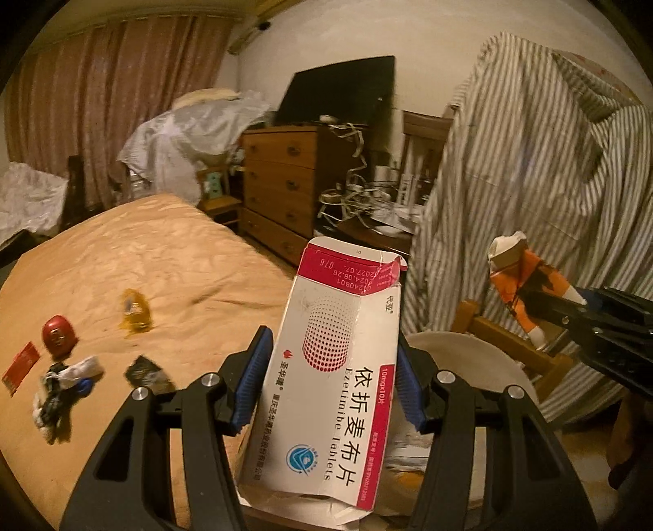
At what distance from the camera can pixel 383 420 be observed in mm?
78

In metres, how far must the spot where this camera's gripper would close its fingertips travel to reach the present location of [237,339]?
0.26

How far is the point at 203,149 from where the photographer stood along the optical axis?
1611mm

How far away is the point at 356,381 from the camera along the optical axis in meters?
0.09

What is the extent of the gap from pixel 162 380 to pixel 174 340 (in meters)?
0.09

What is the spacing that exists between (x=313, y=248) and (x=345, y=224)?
3.130ft

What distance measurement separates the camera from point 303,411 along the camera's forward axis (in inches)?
3.26

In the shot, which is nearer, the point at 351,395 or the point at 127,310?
the point at 351,395

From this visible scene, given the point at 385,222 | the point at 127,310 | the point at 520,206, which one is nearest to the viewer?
the point at 127,310

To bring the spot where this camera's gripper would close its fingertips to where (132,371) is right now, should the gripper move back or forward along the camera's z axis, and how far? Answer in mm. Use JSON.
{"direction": "forward", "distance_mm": 118}

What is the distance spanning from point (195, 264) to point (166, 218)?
44.3cm

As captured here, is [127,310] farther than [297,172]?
No

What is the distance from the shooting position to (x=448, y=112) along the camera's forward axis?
0.97 m

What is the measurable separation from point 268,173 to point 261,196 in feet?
0.65

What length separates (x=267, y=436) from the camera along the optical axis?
0.07m

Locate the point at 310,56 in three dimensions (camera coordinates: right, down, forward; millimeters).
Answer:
(-147, -1626, 1392)

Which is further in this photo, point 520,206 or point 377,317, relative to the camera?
point 520,206

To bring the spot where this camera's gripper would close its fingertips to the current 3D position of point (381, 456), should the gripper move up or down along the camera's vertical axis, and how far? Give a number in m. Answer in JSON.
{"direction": "down", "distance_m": 0.030}

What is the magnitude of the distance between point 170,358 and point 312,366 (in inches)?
12.21

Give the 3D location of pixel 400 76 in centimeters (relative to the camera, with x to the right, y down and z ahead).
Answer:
(39.9, -109.0, 106.1)

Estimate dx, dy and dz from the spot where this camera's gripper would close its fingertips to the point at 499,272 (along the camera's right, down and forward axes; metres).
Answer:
(0.136, -0.033, 0.037)

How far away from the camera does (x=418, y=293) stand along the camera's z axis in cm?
81.3

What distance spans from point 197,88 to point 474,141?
2.73 meters

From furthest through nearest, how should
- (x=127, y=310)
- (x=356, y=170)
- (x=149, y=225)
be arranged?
1. (x=356, y=170)
2. (x=149, y=225)
3. (x=127, y=310)

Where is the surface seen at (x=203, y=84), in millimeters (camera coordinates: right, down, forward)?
(-1370, -2004, 1897)

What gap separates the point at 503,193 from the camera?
56.4cm

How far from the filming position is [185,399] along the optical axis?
0.06 m
